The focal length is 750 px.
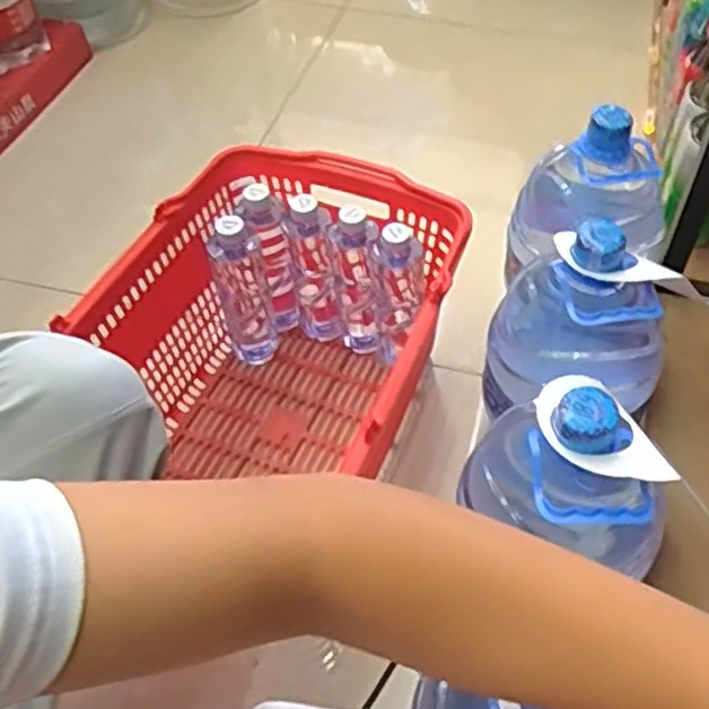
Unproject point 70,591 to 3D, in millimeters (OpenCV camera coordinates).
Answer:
(-90, 76, 264)

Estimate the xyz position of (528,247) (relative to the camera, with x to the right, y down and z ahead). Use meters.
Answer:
(0.220, -0.135, 0.910)

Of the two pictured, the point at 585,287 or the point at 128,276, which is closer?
the point at 585,287

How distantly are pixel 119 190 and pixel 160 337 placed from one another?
51.6cm

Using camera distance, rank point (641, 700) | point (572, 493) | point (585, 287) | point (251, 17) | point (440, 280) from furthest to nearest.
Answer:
point (251, 17)
point (440, 280)
point (585, 287)
point (572, 493)
point (641, 700)

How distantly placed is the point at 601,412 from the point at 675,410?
31.8cm

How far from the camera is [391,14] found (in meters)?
1.588

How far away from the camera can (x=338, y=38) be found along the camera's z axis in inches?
63.94

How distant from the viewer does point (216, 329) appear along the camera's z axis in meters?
1.002

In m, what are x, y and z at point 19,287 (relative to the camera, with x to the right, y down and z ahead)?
(-0.466, -0.100, 1.127)

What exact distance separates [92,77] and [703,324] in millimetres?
1051

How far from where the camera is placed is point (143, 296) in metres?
0.865

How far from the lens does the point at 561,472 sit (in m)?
0.576

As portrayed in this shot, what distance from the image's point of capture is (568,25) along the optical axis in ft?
5.113

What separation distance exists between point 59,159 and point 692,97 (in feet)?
3.216

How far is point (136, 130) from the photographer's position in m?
1.300

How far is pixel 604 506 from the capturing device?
554mm

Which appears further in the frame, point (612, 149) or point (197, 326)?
point (197, 326)

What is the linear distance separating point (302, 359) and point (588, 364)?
418 millimetres

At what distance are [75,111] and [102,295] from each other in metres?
0.614

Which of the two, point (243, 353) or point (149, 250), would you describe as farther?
point (243, 353)

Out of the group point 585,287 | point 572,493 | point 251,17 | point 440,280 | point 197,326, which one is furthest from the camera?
point 251,17

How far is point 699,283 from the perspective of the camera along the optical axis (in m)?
0.942
